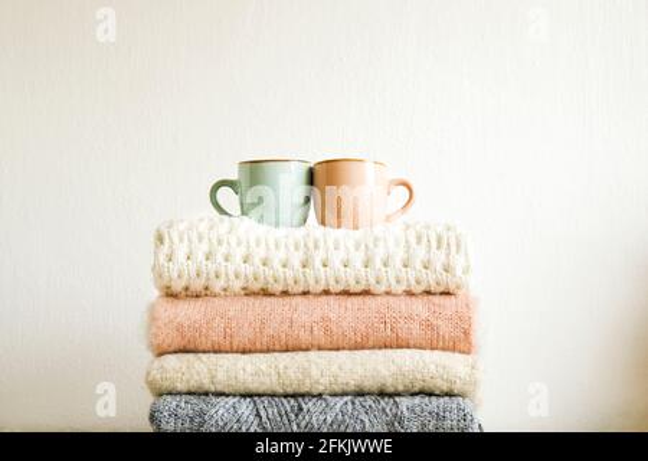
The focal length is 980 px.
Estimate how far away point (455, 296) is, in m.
1.058
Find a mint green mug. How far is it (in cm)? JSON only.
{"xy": [270, 192], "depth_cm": 111.6}
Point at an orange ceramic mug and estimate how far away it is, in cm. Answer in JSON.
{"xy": [354, 193], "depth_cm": 111.0}
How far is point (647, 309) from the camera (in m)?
1.481
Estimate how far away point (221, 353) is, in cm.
104.6
